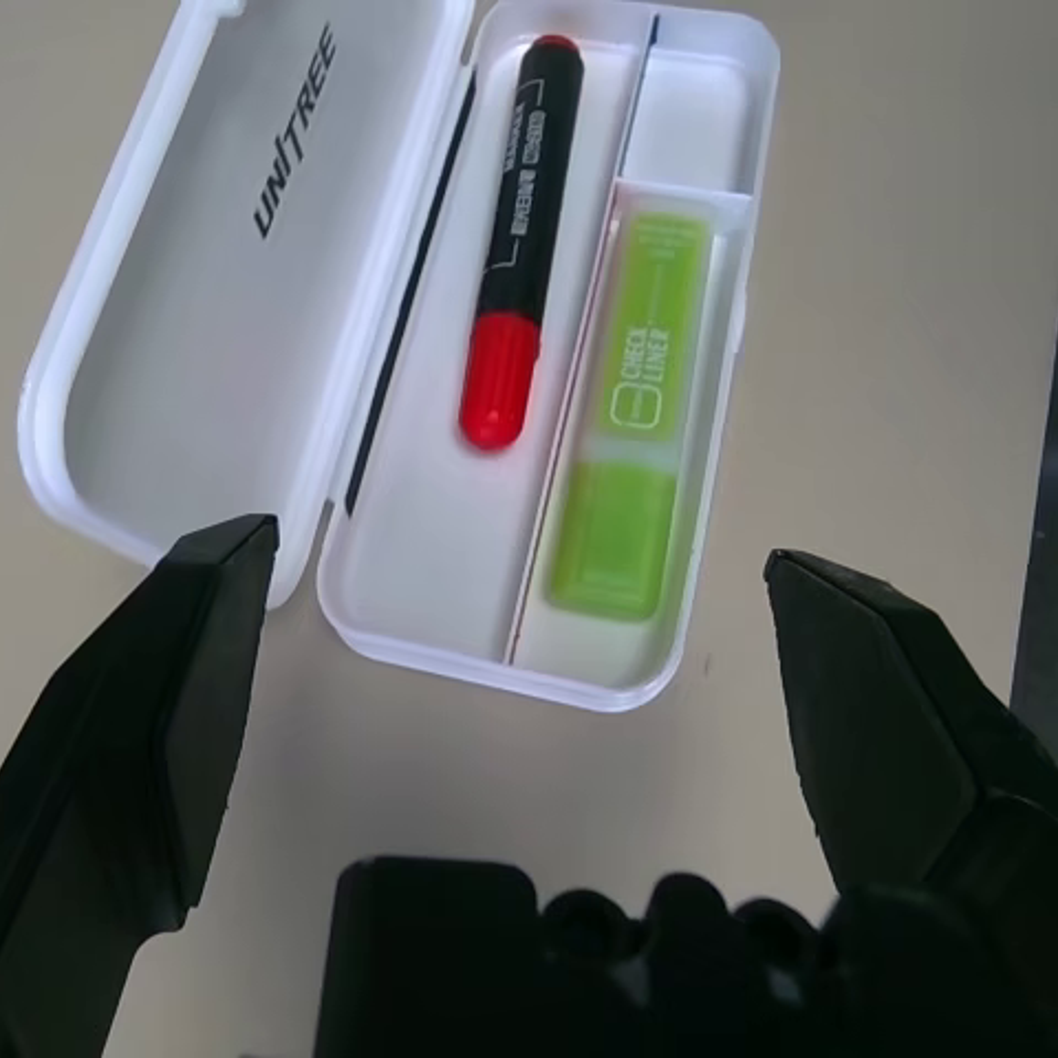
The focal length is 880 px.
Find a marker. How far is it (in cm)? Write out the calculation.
Position in the image: (503, 351)
Edges: (491, 238), (554, 249)
Span in pixels = √((554 - 491)² + (249 - 238)²) = 64 px
True span ≈ 1.7 cm
Distance from the camera = focal length × true span / span in pixels = 880 × 1.7 / 64 = 23.4 cm
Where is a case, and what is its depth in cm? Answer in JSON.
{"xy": [254, 347], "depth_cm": 18.5}
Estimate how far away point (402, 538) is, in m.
0.217
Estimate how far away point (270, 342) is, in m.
0.191
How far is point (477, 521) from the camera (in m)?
0.217
